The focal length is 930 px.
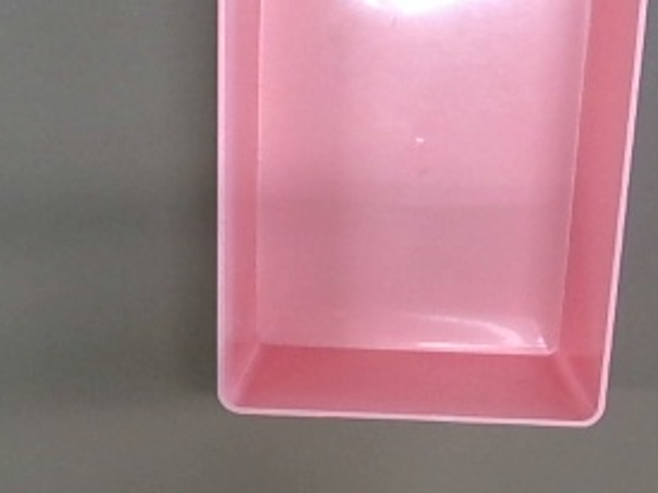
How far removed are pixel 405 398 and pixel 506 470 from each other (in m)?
0.139

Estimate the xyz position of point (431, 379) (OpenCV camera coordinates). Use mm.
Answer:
(71, 91, 630)

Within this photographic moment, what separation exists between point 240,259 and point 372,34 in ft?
0.569

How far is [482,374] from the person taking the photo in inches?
25.17

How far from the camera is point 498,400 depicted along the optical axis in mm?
601

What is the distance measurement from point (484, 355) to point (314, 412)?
0.489ft

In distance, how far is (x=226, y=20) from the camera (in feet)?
1.777

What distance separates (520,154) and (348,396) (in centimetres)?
20.2

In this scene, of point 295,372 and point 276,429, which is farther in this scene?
point 276,429

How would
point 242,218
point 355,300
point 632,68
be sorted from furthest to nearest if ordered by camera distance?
point 355,300, point 242,218, point 632,68

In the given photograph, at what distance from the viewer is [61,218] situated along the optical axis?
66.2 centimetres

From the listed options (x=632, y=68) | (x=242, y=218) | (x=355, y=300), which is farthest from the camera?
(x=355, y=300)

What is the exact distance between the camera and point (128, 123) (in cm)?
64.3

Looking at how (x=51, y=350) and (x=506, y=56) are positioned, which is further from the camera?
(x=51, y=350)

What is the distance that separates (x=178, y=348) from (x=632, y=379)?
33.2 centimetres

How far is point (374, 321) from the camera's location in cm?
66.8

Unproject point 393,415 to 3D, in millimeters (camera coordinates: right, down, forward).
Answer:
(41, 106, 582)

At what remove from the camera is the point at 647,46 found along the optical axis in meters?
0.607

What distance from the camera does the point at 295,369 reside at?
0.642 metres

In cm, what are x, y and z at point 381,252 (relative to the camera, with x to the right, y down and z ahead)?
(3.8, 0.4, 65.5)

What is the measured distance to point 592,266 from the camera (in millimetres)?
597

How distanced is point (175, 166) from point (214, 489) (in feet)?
0.814

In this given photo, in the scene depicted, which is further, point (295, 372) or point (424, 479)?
point (424, 479)
